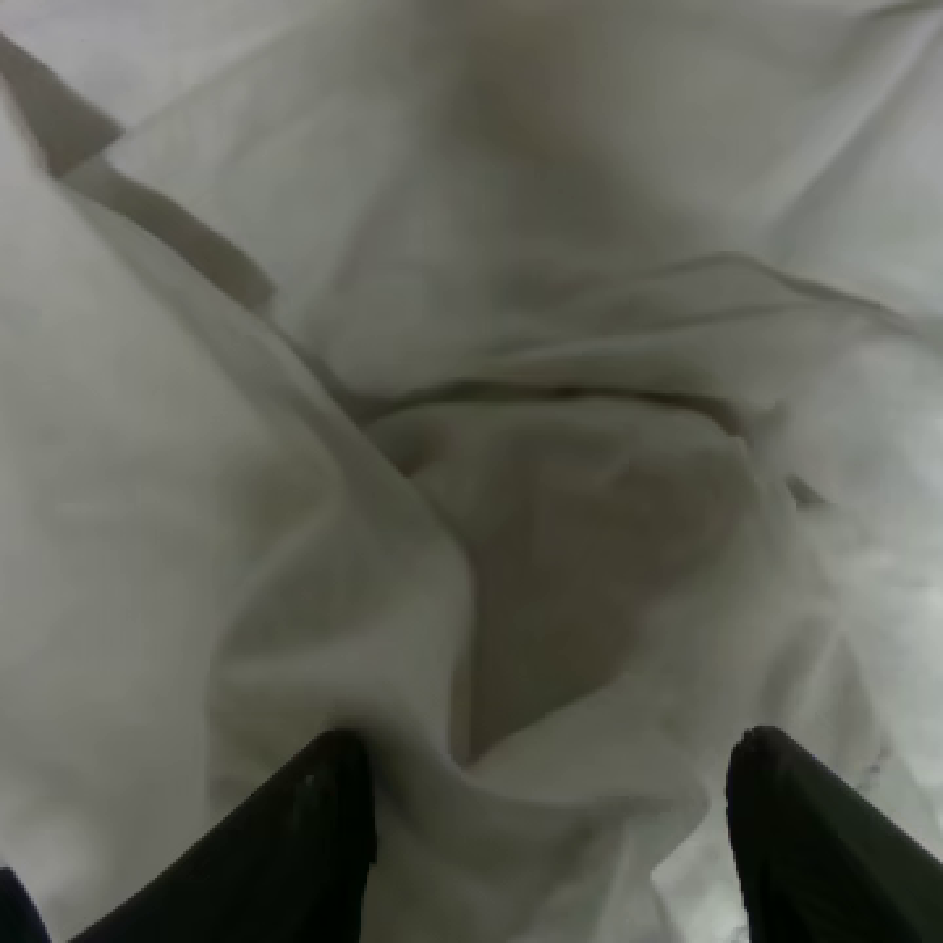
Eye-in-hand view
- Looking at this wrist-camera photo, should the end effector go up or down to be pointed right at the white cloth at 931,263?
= up
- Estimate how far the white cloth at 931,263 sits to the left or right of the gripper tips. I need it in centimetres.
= right by 6.3
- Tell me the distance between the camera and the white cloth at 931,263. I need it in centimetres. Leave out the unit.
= 13.9
